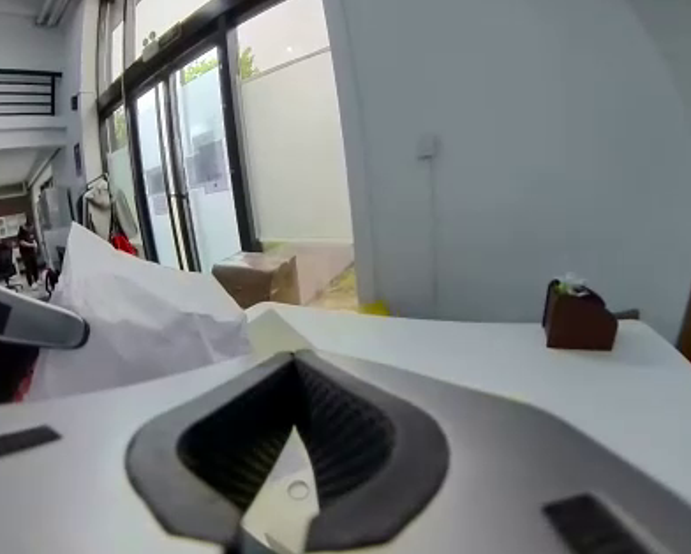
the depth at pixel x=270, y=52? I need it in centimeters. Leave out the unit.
129.3
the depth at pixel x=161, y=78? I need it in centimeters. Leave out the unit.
155.6
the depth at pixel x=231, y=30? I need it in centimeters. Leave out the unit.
126.5
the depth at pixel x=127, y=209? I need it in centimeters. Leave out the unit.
212.2
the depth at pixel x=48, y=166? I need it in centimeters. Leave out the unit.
266.6
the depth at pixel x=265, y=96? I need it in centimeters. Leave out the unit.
142.0
